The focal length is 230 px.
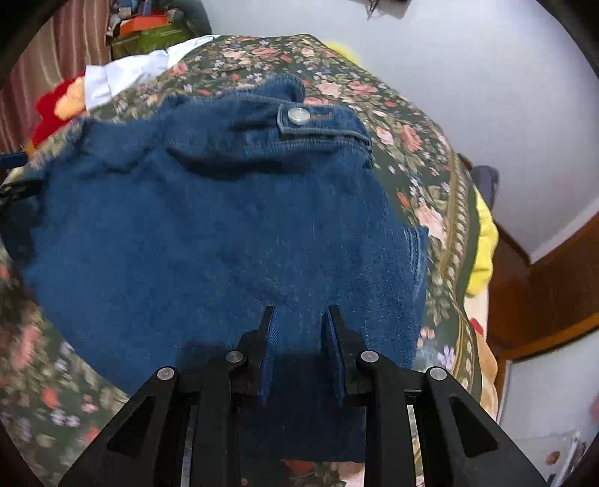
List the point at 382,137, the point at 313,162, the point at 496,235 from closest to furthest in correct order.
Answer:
the point at 313,162 < the point at 382,137 < the point at 496,235

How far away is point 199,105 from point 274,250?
14.8 centimetres

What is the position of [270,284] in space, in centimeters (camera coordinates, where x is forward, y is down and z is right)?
(12.8, 1.8, -1.7)

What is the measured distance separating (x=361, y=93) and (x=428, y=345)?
506mm

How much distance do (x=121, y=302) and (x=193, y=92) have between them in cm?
41.9

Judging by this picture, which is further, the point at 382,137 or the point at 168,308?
the point at 382,137

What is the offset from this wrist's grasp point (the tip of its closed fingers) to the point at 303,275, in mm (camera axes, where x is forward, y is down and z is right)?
(1, -24, 0)

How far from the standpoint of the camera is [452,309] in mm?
171

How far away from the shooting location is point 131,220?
133 mm

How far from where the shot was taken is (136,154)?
150mm

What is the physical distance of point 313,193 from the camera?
0.15 metres

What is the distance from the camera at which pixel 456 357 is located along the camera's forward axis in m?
0.15

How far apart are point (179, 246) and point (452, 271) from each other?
0.944ft

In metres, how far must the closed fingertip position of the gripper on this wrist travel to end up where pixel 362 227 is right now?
0.07

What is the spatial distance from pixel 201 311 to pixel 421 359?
0.534ft

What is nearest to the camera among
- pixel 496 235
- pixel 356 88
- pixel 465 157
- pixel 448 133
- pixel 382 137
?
pixel 382 137

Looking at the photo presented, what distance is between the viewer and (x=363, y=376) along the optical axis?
2.72 inches

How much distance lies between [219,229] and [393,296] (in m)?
0.11

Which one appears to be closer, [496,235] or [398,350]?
[398,350]

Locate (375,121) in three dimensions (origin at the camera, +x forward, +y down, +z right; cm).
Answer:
(29.3, -19.8, 11.2)

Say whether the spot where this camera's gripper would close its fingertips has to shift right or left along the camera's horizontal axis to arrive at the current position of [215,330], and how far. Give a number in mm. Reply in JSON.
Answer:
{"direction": "left", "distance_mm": 49}

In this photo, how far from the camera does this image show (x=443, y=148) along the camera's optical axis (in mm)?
361

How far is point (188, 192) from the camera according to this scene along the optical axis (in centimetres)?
15.0

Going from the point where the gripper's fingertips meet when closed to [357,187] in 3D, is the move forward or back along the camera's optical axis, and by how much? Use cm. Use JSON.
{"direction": "forward", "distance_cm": 2.4}

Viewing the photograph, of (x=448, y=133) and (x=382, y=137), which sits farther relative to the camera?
(x=448, y=133)

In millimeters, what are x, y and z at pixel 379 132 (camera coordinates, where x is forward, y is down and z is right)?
(285, -173, 111)

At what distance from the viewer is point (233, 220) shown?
0.14 metres
